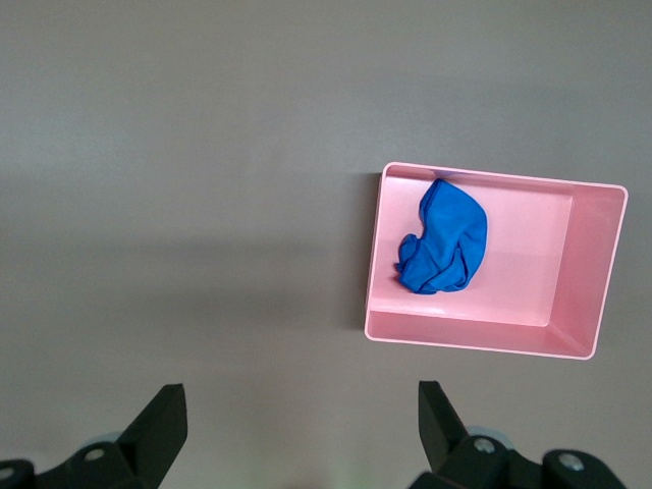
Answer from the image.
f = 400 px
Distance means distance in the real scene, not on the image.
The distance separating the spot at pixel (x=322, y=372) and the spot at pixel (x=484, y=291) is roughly 11.6 inches.
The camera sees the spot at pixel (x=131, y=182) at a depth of 24.1 inches.
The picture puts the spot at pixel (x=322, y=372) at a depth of 25.9 inches.
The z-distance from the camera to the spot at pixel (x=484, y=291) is 24.9 inches.
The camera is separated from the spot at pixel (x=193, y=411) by 26.4 inches.
